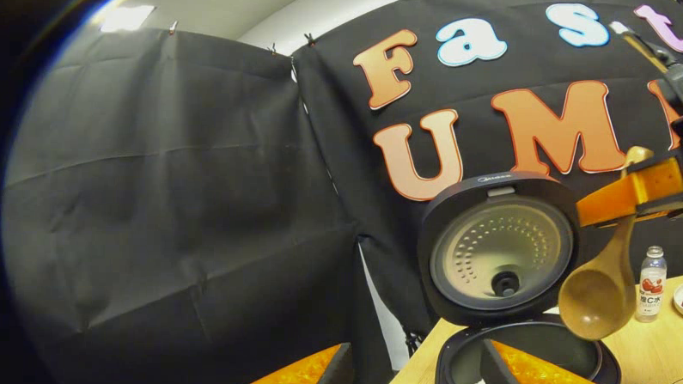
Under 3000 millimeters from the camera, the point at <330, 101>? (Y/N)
Y
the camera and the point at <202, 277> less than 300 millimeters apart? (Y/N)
N
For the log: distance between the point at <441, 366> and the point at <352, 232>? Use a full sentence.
The real-world distance between the point at <441, 366> and the point at <352, 232> is approximately 863 millimeters.
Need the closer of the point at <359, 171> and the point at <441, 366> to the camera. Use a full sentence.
Looking at the point at <359, 171> and the point at <441, 366>, the camera sits closer to the point at <441, 366>.
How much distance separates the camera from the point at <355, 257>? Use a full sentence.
In this image, the depth of the point at <355, 257> is roughly 1112 millimeters.
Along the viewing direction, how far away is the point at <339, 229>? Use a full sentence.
Looking through the camera, the point at <339, 229> is about 1092 millimeters away.
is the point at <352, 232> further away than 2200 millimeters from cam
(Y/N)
N
